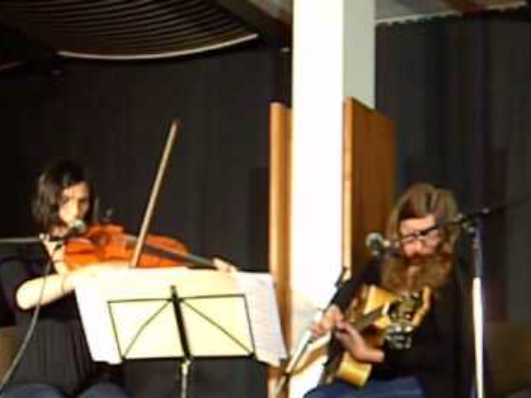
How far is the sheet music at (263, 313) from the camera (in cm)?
349.0
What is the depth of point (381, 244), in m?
3.583
